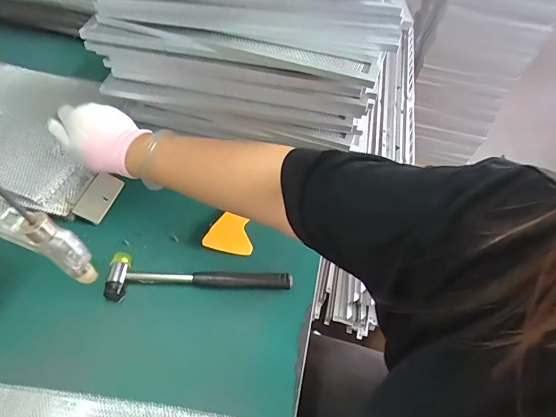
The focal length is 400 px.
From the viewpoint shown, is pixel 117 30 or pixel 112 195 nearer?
pixel 117 30

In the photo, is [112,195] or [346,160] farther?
[112,195]

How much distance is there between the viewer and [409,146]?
1.052 metres

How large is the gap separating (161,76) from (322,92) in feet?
0.668

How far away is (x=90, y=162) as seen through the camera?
20.35 inches

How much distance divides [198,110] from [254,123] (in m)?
0.080

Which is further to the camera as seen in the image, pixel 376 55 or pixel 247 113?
pixel 247 113

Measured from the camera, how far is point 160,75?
1.652 ft

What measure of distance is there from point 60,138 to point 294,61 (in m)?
0.311

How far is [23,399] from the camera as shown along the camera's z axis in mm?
442

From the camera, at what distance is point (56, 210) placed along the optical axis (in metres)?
0.586

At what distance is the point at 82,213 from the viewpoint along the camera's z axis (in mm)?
592

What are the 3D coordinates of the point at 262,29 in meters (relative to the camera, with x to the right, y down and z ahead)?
(-0.016, -0.192, 0.431)

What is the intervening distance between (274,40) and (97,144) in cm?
25.8

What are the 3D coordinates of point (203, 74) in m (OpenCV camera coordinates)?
(-0.090, -0.162, 0.486)

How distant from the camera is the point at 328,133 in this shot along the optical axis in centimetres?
54.1

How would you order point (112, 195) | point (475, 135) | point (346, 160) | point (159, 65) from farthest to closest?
point (475, 135), point (112, 195), point (159, 65), point (346, 160)

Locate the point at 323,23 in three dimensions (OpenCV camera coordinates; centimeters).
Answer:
(4.8, -19.6, 42.6)

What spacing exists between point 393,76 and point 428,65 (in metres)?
0.439

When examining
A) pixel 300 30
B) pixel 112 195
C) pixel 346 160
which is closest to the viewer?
pixel 346 160

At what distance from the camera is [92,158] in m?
0.515

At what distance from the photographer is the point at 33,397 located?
17.50 inches

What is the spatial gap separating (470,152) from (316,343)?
1.260 meters
